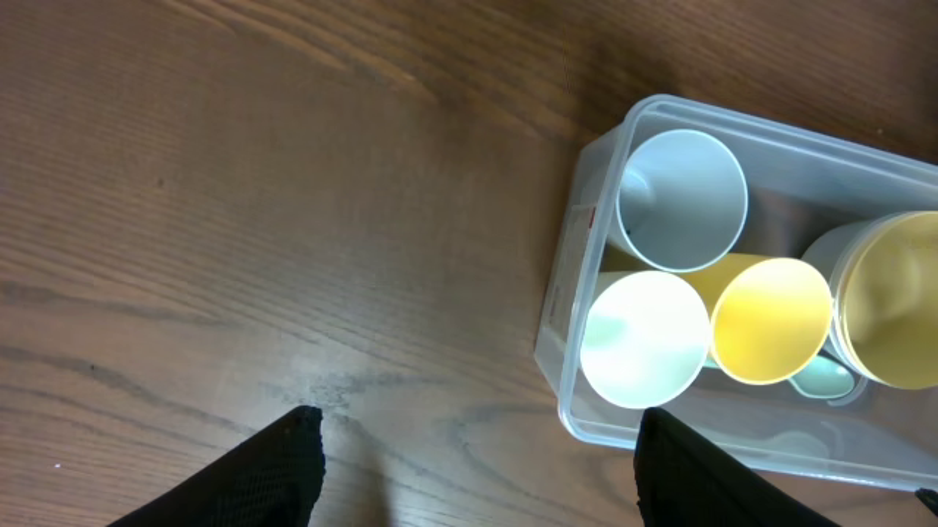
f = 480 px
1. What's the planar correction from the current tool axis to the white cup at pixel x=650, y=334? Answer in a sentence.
You'd move 3.9 in to the right and 3.2 in down.
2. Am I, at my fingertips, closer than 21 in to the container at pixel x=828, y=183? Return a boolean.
true
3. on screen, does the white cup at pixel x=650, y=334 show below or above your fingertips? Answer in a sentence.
In the image, the white cup at pixel x=650, y=334 is above the fingertips.
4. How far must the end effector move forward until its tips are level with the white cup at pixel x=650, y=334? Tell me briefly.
About 5.9 in along the axis.
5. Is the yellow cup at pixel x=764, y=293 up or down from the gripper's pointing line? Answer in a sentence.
You'd move down.
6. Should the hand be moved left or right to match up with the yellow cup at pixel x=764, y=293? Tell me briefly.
My answer: right.
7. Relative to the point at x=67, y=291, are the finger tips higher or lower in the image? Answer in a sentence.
The finger tips are lower in the image.
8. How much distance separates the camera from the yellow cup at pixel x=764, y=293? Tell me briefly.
Estimated at 11.1 in.
